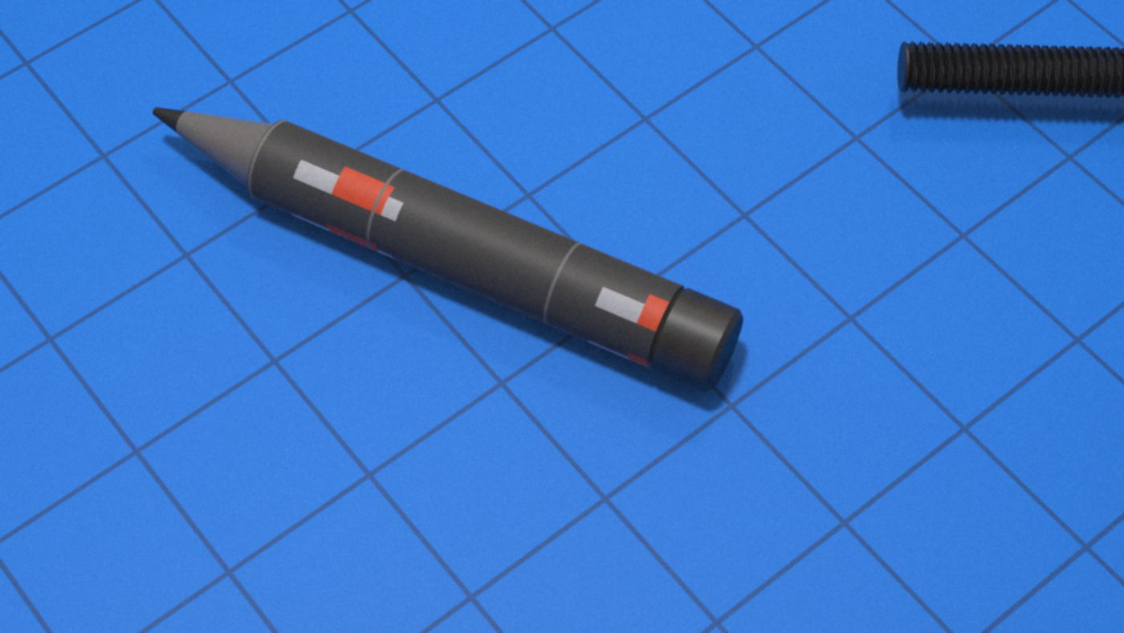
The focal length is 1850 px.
the marker span (cm):
12
dist the bolt at pixel [1011, 69] to the marker at pixel [473, 245] (cm):
11
